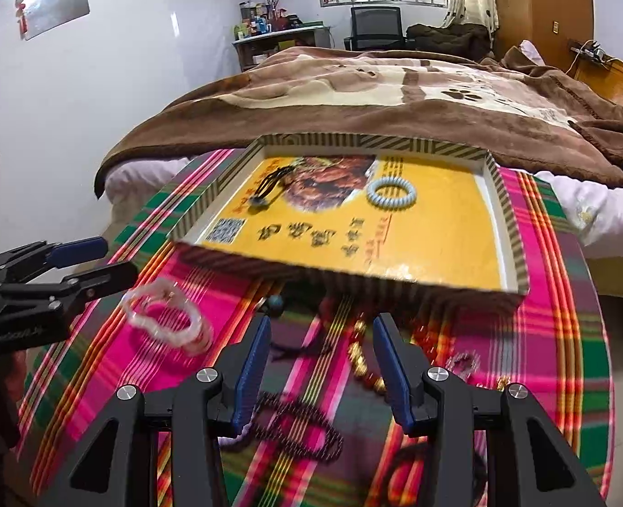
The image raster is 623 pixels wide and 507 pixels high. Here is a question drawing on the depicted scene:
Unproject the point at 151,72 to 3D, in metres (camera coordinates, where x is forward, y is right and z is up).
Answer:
(1.207, -0.964, 1.069)

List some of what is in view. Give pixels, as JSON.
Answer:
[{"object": "gold-and-red strand", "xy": [365, 355]}, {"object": "dark bead string", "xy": [297, 431]}]

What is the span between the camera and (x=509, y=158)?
0.435 m

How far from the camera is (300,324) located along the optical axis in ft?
0.698

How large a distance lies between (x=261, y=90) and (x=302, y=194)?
0.573 metres

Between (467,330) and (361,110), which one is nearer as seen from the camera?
(467,330)

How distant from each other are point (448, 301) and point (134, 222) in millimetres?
407

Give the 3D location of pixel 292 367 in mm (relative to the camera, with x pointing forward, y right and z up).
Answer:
(189, -14, -82)

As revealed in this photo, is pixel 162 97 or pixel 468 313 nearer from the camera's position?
pixel 468 313

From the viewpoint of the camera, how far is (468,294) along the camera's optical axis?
0.174 metres

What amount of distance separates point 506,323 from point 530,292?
46mm

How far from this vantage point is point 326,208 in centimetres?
29.7

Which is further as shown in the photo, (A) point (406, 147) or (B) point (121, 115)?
(B) point (121, 115)

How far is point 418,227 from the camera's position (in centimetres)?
26.0

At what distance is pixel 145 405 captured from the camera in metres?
0.066

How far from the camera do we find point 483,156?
30.0 centimetres

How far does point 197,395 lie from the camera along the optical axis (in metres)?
0.067

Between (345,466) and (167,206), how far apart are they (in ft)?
1.251
